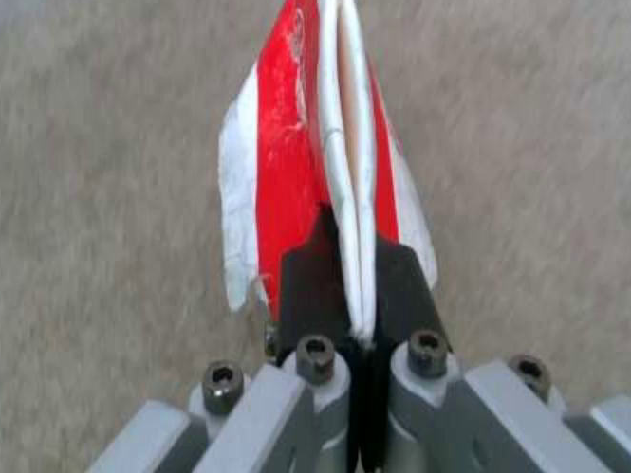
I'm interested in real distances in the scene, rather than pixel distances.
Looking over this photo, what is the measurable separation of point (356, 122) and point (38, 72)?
284mm

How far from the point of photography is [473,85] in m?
0.23

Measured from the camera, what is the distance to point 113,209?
0.25m

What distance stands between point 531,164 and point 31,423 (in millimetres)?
243

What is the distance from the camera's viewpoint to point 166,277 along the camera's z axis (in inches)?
8.80

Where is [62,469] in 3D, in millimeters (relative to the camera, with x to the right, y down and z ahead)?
(-109, 75, 194)

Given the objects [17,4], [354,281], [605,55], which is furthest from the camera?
[17,4]

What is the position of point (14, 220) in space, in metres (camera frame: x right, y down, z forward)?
(-0.173, -0.007, 0.259)

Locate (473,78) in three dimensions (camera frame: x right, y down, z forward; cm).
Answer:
(7.9, -6.0, 23.6)

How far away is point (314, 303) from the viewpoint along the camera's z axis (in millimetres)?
108

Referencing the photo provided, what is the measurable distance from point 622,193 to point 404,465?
15.6 centimetres

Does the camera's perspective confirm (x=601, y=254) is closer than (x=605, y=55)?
Yes

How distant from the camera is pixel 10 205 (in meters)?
0.27

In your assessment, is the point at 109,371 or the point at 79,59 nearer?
the point at 109,371

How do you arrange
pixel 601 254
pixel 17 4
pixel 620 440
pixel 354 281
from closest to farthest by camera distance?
pixel 620 440
pixel 354 281
pixel 601 254
pixel 17 4

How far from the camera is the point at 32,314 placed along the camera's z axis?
230mm

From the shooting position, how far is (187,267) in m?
0.22

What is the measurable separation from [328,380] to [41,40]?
334 millimetres

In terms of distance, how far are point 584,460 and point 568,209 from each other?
153mm

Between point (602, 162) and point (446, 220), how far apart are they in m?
0.07

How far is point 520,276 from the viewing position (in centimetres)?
19.1

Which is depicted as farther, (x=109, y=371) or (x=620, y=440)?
(x=109, y=371)

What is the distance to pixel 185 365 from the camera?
7.99 inches
